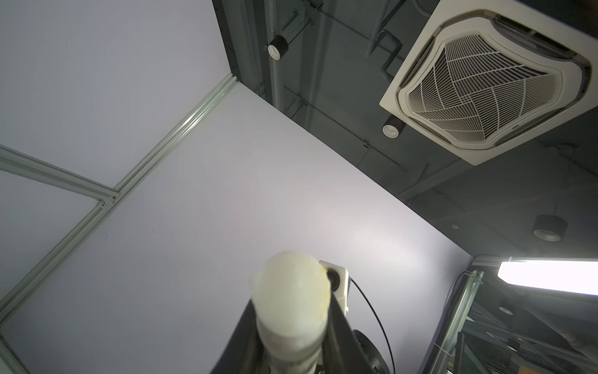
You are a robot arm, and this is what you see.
Measured from the camera, the farther of the surface at 258,220 and the surface at 512,146 is the surface at 512,146.
Measured point to point, the surface at 418,52 and the surface at 113,319 are two thousand seven millimetres apart.
The surface at 113,319 has a depth from the camera of five hundred eighty-one millimetres.
The distance between the lens and the surface at 468,67 is one thousand two hundred ninety-nine millimetres.
Of the surface at 418,52 and the surface at 233,283, nearest the camera position is the surface at 233,283.
From the viewpoint of this photo, the surface at 378,199 is seven hundred ten millimetres away.
